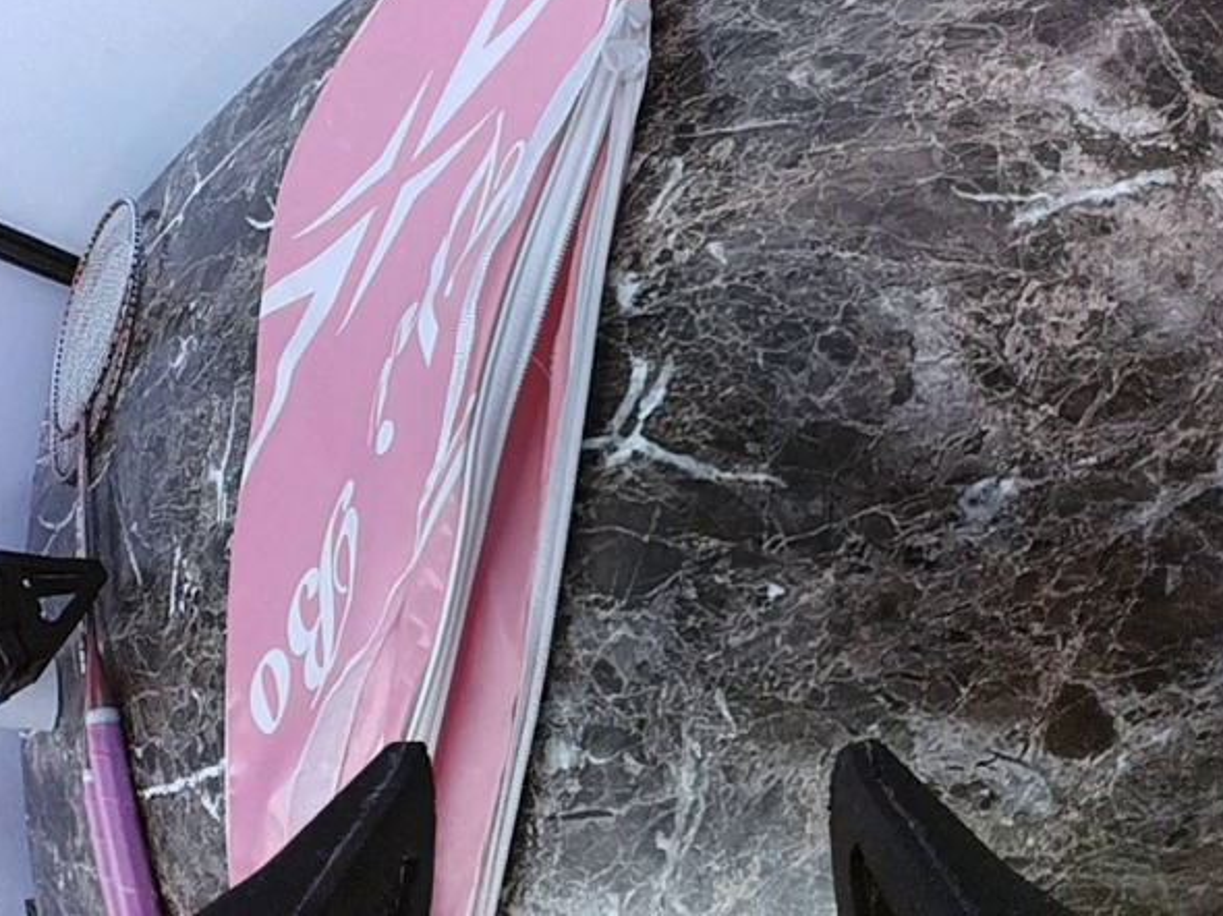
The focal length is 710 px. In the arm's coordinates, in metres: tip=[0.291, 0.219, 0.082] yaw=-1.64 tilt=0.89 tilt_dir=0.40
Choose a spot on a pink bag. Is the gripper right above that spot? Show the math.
Pink bag: pixel (457, 168)
Where the gripper would land: (787, 725)
Offset right in the picture ≈ -0.109 m
Offset up in the picture ≈ 0.191 m
Picture right, in the arm's axes = (cos(yaw), sin(yaw)) = (cos(-1.64), sin(-1.64)) = (-0.069, -0.998)
Picture up, in the arm's axes = (-sin(yaw), cos(yaw)) = (0.998, -0.069)
Move = offset right × picture right + offset up × picture up = -0.109 × (-0.069, -0.998) + 0.191 × (0.998, -0.069) = (0.198, 0.096) m
Target = tip + move = (0.291, 0.219) + (0.198, 0.096) = (0.489, 0.315) m
Length of the move = √(0.198² + 0.096²) = 0.220 m
Lined up (within 0.02 m)? 0.220 ≥ 0.02, so no
